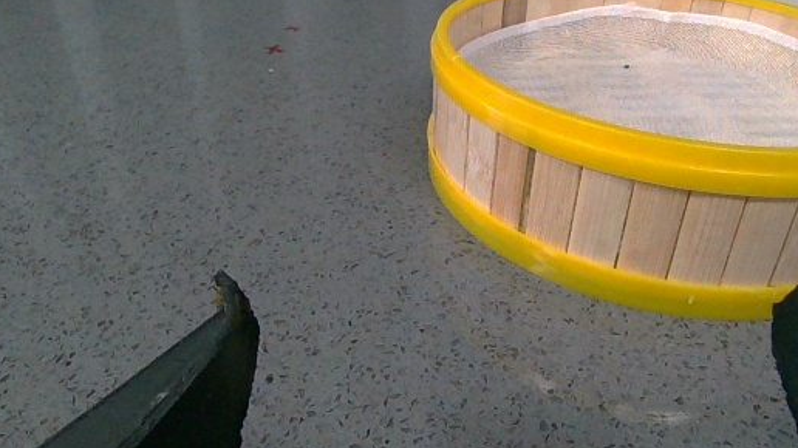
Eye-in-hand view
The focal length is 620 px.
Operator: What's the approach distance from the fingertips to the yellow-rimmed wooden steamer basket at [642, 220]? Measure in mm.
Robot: Around 93 millimeters to go.
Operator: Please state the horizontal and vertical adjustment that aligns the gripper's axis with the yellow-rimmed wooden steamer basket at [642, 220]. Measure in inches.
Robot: In the end effector's frame, pointing the fingers straight at the yellow-rimmed wooden steamer basket at [642, 220] calls for a shift of 2.1 inches to the right and 1.6 inches down.
